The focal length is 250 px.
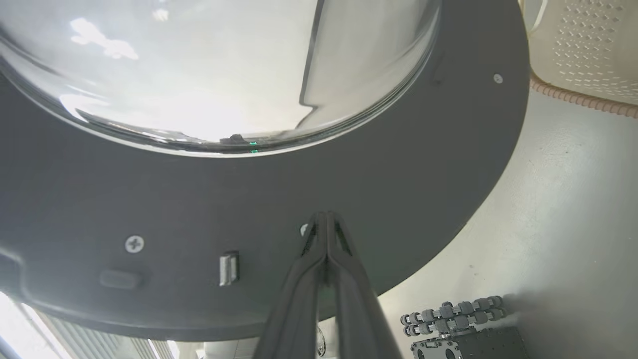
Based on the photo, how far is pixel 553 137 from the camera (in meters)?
0.371

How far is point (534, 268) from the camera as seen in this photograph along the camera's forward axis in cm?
40.5

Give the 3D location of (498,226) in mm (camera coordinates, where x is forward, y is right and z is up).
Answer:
(474, 353, -93)

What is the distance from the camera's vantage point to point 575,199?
1.130ft

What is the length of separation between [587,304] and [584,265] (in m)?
0.056

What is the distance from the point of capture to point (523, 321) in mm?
419

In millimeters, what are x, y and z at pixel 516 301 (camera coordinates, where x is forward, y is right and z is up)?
(433, 360, -224)

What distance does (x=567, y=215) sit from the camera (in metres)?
0.356

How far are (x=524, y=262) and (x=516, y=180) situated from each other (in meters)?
0.144

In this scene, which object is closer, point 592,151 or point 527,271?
point 592,151

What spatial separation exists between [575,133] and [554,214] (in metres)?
0.126

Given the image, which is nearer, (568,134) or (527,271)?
(568,134)

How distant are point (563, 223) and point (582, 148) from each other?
115 mm

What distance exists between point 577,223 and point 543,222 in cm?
5.2

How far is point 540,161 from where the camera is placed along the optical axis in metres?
0.393

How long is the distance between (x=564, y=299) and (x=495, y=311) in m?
0.126

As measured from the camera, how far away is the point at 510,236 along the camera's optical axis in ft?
1.478

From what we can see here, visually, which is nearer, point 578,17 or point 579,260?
point 578,17

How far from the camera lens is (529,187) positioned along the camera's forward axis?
1.357 ft

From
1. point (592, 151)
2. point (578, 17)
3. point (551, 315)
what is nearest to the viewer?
point (578, 17)

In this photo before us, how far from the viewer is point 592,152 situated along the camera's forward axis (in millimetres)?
322

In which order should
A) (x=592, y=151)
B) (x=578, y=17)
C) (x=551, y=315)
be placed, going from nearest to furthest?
(x=578, y=17) → (x=592, y=151) → (x=551, y=315)

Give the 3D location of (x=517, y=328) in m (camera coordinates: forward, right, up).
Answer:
(0.431, 0.364, -0.273)
